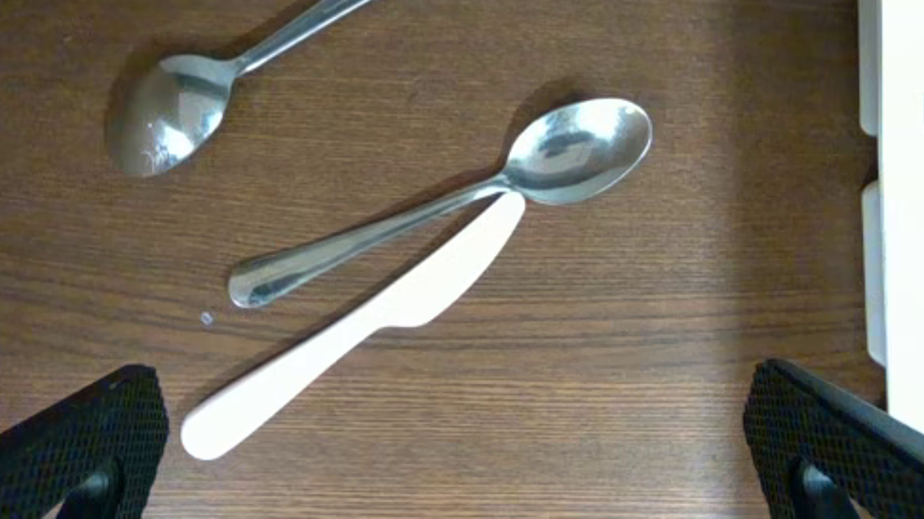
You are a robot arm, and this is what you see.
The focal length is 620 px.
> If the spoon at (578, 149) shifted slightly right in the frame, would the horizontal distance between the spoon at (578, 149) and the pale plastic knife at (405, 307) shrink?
no
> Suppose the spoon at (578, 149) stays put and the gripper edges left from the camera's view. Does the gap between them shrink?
no
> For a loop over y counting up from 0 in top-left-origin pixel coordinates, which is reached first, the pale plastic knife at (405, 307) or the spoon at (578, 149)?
the spoon
